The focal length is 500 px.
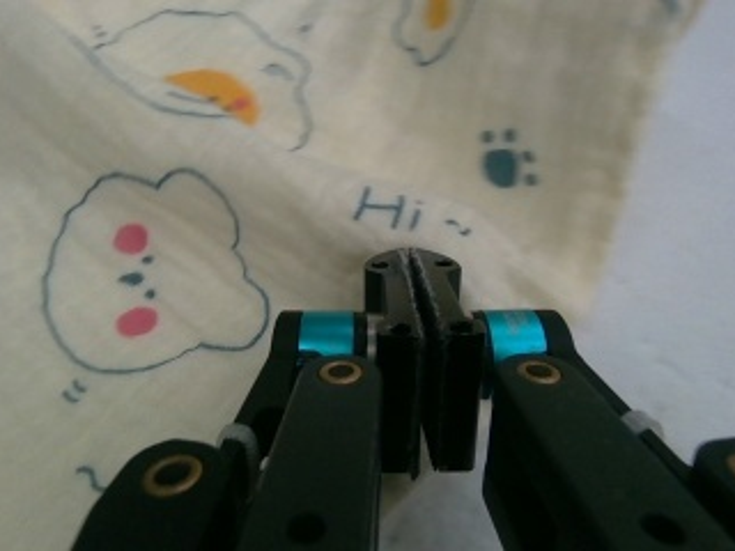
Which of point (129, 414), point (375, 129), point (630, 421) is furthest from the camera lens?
point (375, 129)

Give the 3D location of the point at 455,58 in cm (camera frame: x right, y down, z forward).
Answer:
(2.4, -6.0, 13.8)

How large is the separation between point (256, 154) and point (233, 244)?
22mm

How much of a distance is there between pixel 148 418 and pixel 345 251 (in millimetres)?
50

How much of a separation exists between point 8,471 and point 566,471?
0.104m

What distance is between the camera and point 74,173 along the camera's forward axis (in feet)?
0.384

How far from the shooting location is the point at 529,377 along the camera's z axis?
69mm

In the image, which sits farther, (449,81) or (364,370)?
(449,81)

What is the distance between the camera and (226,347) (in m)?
0.098

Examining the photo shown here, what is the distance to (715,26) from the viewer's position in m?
0.176

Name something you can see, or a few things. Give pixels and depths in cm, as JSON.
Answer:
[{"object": "cloth", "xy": [155, 150], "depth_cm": 11.7}]

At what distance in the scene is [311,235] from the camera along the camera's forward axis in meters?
0.109

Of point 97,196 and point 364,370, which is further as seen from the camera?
point 97,196

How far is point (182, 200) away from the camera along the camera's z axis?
4.49 inches

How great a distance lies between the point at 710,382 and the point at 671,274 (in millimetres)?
27

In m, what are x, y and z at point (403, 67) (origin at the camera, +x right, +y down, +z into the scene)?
(0.010, -0.060, 0.145)

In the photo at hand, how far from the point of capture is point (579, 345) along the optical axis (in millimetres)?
114

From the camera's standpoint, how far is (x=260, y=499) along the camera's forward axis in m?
0.049
